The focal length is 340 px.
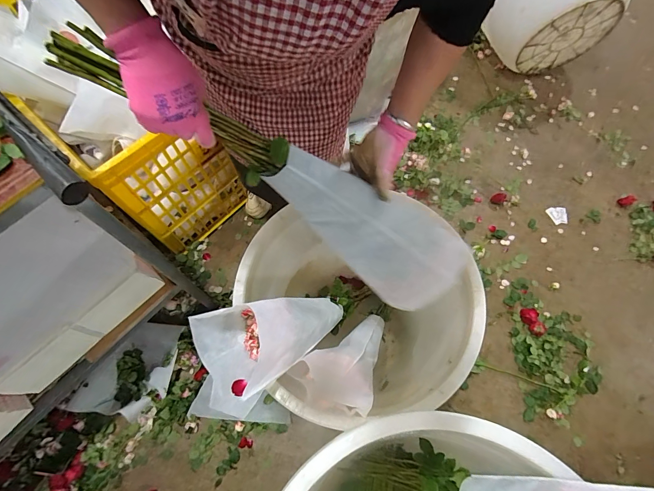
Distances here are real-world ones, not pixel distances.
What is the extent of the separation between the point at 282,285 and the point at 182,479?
629mm

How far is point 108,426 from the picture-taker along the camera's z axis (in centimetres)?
101.7

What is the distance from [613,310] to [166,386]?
57.63 inches

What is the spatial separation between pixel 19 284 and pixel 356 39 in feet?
2.852

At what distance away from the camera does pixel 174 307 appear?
3.791 ft

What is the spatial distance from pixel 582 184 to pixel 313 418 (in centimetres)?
136.1

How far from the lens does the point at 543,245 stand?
1.221 m

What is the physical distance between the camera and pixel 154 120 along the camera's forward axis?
39.6cm

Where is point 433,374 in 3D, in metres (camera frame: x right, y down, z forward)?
(0.246, 0.299, 0.779)

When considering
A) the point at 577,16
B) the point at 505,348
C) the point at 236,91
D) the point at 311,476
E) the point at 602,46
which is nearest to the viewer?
the point at 311,476

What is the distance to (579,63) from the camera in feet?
5.303

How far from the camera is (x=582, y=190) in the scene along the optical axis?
4.362ft

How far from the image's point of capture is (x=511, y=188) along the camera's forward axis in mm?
1328

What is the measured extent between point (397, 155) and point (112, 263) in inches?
27.34

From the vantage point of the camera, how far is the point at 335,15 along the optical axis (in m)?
0.277

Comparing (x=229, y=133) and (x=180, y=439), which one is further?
(x=180, y=439)

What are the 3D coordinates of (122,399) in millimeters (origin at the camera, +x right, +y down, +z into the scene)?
(-635, 476, 1044)

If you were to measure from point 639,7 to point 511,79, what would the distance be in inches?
35.28

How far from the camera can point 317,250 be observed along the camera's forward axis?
1079 millimetres

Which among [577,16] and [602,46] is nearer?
[577,16]

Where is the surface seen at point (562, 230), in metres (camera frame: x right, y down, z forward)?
(0.871, -0.057, 1.251)

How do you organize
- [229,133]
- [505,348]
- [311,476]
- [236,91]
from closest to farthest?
[229,133]
[311,476]
[236,91]
[505,348]
